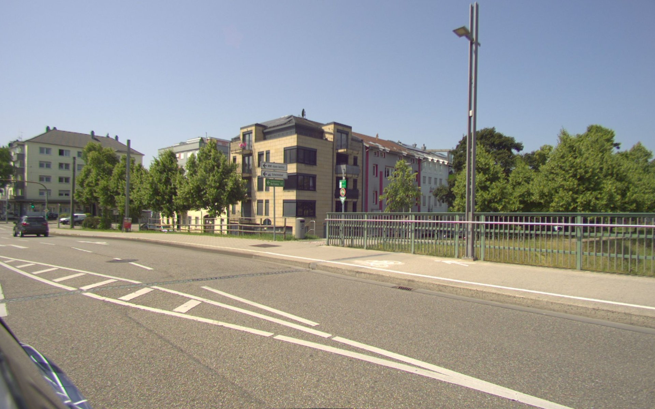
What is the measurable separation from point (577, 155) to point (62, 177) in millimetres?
88805

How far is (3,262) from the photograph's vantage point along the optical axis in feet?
33.6

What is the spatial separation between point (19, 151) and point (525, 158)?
90.9 meters

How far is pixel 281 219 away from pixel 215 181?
1248 centimetres

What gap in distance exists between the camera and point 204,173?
78.7 ft

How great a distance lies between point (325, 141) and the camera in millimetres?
37083

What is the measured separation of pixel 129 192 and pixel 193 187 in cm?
1659

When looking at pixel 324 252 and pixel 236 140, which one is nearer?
pixel 324 252

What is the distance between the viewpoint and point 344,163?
39.7 m

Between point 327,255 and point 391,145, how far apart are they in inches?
1828

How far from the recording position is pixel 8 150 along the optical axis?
65827 millimetres

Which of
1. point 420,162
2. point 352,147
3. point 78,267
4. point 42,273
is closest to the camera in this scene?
point 42,273

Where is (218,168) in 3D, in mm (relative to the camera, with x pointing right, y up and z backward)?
(-7740, 2514, -25385)

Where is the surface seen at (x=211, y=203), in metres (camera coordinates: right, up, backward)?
(-7.75, -0.03, -23.81)

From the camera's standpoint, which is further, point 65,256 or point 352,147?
point 352,147

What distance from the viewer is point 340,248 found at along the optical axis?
42.1 feet

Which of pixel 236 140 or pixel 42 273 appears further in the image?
pixel 236 140

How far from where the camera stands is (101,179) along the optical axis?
4468 centimetres

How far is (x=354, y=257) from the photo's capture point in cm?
1025

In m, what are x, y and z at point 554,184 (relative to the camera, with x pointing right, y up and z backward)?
(17.19, 1.38, -25.19)

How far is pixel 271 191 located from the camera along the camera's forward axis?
122 feet

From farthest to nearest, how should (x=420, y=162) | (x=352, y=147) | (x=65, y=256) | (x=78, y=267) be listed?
(x=420, y=162) → (x=352, y=147) → (x=65, y=256) → (x=78, y=267)

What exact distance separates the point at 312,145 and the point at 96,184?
29.4 metres
